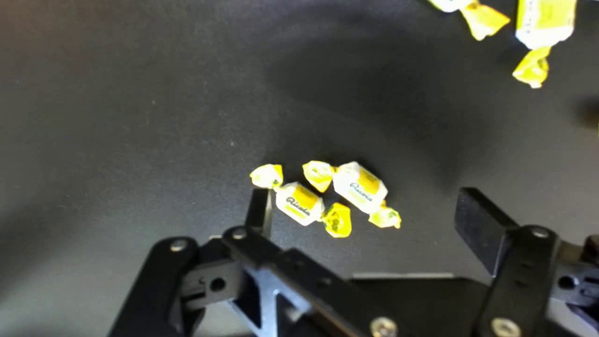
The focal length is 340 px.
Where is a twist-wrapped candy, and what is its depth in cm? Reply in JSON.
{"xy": [300, 204], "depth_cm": 17.5}
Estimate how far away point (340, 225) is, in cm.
18.2
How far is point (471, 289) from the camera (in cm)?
9.1
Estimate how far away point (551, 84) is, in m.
0.15
